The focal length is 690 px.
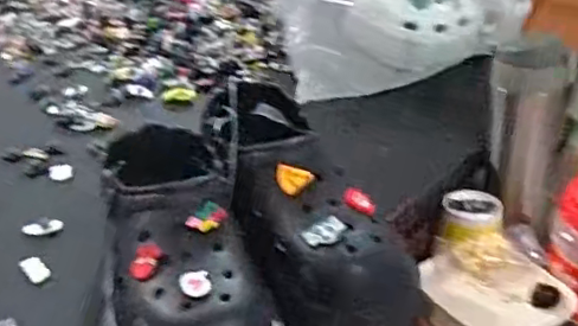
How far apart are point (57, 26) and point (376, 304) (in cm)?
74.6

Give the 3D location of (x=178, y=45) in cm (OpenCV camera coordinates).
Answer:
(-15.4, -16.2, 94.2)

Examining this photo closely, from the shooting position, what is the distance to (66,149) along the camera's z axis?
0.722m

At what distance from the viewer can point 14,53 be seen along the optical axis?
0.939 meters

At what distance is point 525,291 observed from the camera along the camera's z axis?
619 mm

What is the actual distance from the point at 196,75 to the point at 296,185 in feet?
1.315

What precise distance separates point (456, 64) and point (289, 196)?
0.419 meters

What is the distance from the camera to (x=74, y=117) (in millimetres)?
780

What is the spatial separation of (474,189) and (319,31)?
0.240 metres

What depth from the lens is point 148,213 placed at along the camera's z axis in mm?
478

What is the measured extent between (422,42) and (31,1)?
2.178ft

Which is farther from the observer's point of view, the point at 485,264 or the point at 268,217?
the point at 485,264

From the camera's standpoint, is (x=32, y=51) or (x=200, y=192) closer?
(x=200, y=192)

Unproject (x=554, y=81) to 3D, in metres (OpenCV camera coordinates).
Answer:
(0.251, -0.078, 0.692)

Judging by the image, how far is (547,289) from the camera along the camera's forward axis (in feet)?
2.068

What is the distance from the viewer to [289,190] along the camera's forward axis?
1.668 ft

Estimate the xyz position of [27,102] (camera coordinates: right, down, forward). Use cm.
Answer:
(-31.6, -7.3, 80.5)

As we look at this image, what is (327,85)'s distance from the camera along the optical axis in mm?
773

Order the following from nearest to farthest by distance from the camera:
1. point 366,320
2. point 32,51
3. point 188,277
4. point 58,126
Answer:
1. point 188,277
2. point 366,320
3. point 58,126
4. point 32,51

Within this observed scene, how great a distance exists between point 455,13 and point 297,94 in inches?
8.77

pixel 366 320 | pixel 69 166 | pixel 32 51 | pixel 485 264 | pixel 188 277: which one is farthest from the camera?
pixel 32 51

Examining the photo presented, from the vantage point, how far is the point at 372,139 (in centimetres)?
73.8

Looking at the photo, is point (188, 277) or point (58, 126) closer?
point (188, 277)
